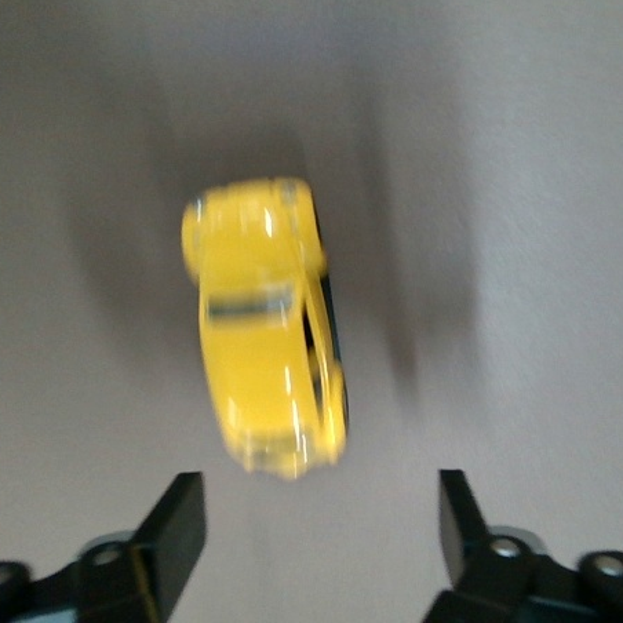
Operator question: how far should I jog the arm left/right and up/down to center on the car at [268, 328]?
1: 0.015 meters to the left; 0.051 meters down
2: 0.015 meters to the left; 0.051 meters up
2

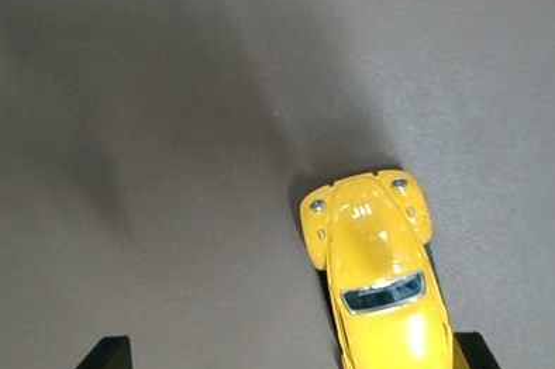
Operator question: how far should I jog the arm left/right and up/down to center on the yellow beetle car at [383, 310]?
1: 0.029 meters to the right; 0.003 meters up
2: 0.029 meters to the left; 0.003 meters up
1

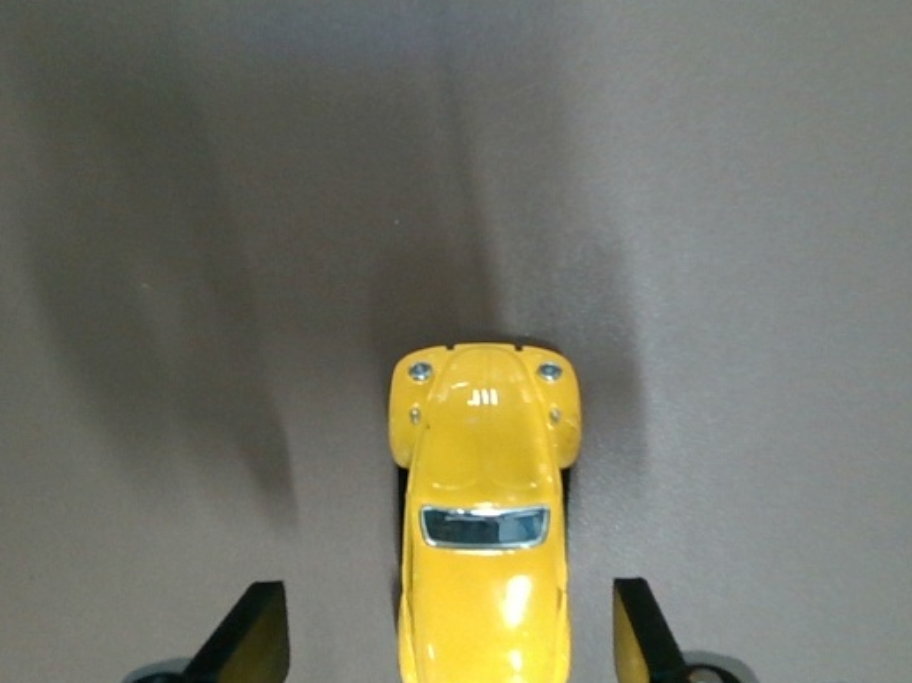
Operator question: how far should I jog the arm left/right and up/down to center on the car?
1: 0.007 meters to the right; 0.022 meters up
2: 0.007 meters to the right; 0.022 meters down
1

